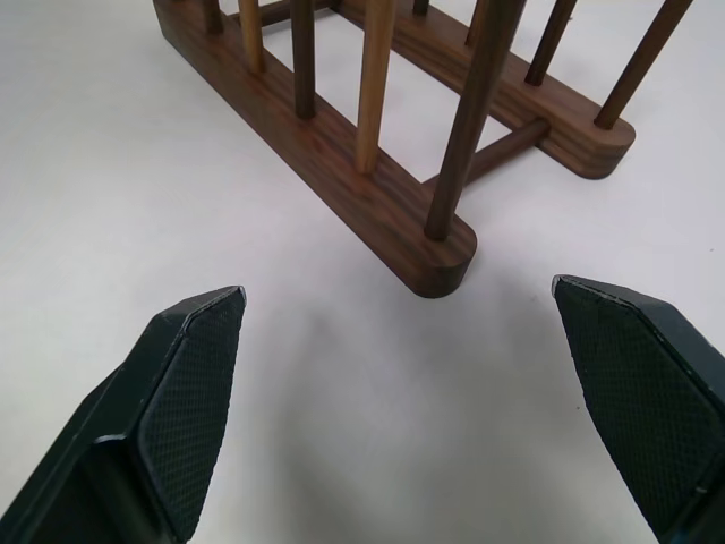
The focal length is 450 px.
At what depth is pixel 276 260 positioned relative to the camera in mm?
160

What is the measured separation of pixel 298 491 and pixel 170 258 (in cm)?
9.0

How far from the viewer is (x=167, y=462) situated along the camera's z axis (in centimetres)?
6.3

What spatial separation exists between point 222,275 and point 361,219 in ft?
0.171

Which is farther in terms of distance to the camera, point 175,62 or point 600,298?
point 175,62

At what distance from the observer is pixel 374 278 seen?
15.8 centimetres

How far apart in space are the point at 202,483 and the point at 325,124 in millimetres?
139

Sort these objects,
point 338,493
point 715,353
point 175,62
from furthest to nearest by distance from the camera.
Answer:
point 175,62 → point 338,493 → point 715,353

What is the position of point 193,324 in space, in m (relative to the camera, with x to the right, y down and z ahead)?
(-0.027, 0.009, 0.074)

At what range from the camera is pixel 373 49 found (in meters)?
0.123

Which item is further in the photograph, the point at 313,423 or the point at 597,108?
the point at 597,108

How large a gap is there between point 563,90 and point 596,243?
0.080 metres

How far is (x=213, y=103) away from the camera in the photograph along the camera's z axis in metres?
0.215

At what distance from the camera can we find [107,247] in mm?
158

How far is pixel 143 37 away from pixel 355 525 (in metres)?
0.265

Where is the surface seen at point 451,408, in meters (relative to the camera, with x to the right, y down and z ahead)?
(0.028, 0.040, 0.130)

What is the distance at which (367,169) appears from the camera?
0.159 m

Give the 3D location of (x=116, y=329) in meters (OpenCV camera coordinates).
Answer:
(-0.076, 0.018, 0.139)

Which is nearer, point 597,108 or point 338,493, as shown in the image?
point 338,493

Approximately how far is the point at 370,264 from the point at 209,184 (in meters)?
0.076

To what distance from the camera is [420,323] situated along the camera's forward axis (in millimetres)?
147

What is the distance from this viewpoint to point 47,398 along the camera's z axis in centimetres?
12.6

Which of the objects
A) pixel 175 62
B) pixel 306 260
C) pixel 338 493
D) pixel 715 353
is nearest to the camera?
pixel 715 353
